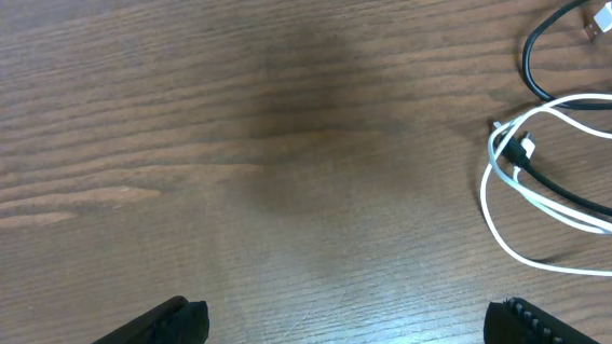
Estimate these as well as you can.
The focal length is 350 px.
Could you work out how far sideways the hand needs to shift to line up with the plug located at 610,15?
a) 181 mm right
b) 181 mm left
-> a)
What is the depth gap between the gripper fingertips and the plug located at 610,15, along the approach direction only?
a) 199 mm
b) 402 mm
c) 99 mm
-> a)
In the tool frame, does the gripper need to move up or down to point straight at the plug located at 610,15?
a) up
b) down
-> a)
